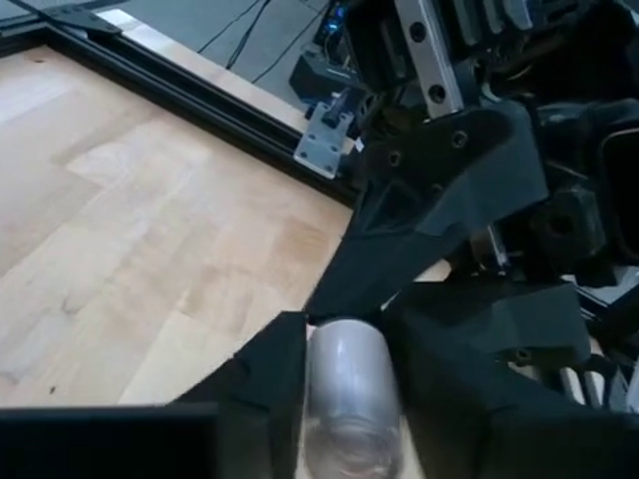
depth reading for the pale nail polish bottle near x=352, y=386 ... 85 mm
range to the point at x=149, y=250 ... 307 mm
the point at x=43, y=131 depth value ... 341 mm
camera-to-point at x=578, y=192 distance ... 135 mm
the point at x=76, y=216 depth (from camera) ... 297 mm
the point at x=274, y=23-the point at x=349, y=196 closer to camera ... the point at x=349, y=196
